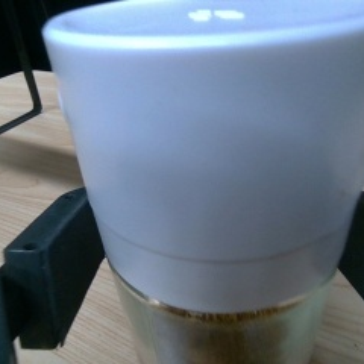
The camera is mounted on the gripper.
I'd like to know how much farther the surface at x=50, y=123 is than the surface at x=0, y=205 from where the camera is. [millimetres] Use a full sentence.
With the surface at x=0, y=205 set to zero depth, the surface at x=50, y=123 sits at 86 millimetres.

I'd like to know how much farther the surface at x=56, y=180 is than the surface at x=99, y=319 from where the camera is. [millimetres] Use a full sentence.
With the surface at x=99, y=319 set to zero depth, the surface at x=56, y=180 sits at 73 millimetres.

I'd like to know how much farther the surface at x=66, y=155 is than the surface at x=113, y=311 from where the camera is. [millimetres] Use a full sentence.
With the surface at x=113, y=311 set to zero depth, the surface at x=66, y=155 sits at 96 millimetres.

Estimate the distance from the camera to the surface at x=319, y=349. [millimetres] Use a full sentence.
The surface at x=319, y=349 has a depth from the camera of 105 millimetres.

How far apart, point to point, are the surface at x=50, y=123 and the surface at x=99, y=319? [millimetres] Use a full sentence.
The surface at x=99, y=319 lies at a distance from the surface at x=50, y=123 of about 186 millimetres.

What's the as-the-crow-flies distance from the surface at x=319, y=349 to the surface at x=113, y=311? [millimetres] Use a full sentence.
From the surface at x=319, y=349 to the surface at x=113, y=311 it is 71 millimetres.

